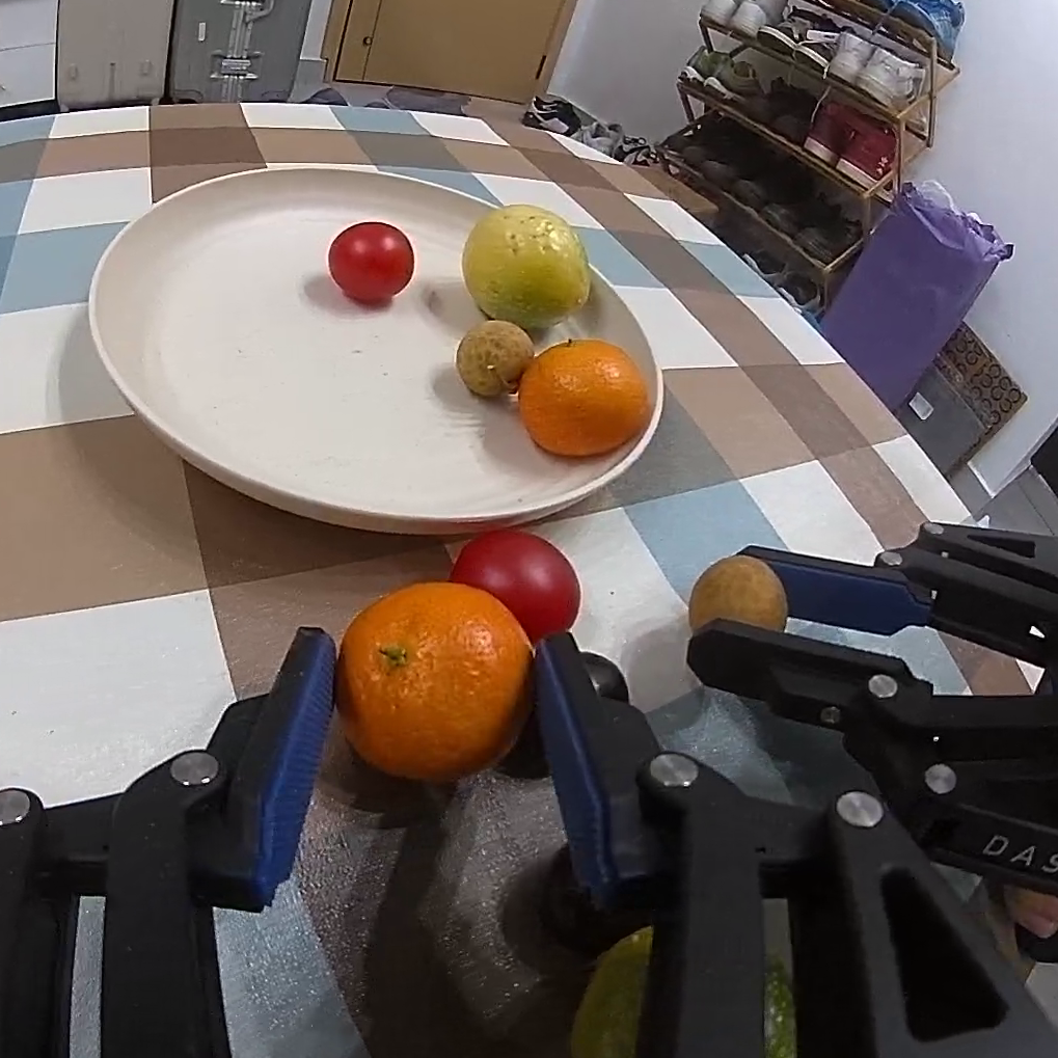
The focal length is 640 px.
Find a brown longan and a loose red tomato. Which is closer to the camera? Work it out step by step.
Brown longan: at (492, 359), depth ≈ 20.3 cm
Loose red tomato: at (520, 576), depth ≈ 14.6 cm
Depths: 14.6 < 20.3
Answer: loose red tomato
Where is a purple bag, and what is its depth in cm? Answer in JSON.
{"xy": [912, 288], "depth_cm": 108.1}
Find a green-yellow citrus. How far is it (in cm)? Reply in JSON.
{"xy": [529, 264], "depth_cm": 22.5}
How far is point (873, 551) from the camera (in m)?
0.229
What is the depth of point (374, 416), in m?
0.201
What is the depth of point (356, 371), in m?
0.214
